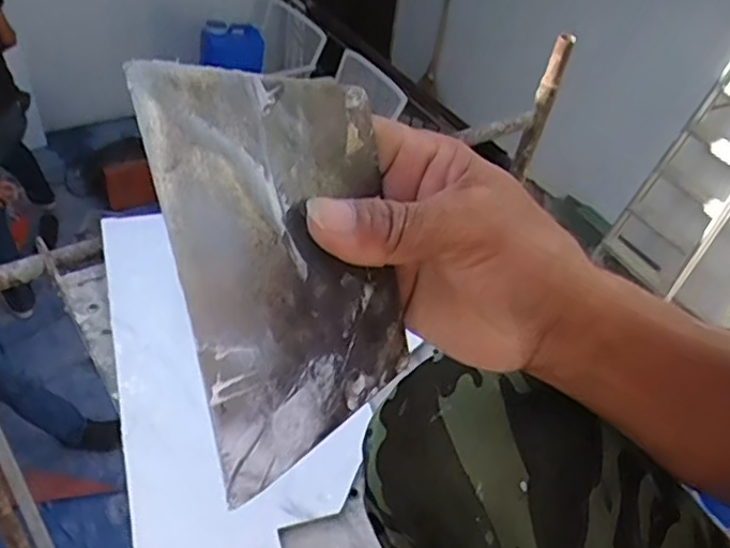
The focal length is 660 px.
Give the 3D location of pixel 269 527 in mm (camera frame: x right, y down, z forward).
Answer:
(-102, 270, 705)

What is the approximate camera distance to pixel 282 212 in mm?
229

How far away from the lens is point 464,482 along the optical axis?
11.69 inches

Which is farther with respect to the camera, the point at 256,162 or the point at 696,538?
the point at 696,538

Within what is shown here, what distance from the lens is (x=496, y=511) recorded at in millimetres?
296

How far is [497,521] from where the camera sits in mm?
297

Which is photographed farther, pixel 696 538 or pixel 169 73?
pixel 696 538

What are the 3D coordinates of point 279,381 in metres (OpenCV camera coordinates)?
(-0.030, 0.038, 0.233)

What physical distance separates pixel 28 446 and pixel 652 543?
272.6cm

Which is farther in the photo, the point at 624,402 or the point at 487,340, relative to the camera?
the point at 624,402

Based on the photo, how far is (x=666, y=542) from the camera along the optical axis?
327 mm

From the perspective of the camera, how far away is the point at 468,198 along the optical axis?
0.773 ft

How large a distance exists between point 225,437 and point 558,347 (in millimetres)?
135

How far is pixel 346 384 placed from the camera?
255 mm

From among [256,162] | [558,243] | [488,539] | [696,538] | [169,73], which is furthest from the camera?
[696,538]

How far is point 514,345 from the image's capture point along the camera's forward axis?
0.263 m

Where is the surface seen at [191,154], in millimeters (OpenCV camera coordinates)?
(-54, -37, 204)

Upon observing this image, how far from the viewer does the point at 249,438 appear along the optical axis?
22.7cm

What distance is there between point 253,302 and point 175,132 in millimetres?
61

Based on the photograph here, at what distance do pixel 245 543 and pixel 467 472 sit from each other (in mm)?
464

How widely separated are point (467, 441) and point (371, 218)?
12.1cm

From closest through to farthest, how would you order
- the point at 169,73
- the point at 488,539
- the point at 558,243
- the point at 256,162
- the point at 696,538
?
the point at 169,73 → the point at 256,162 → the point at 558,243 → the point at 488,539 → the point at 696,538
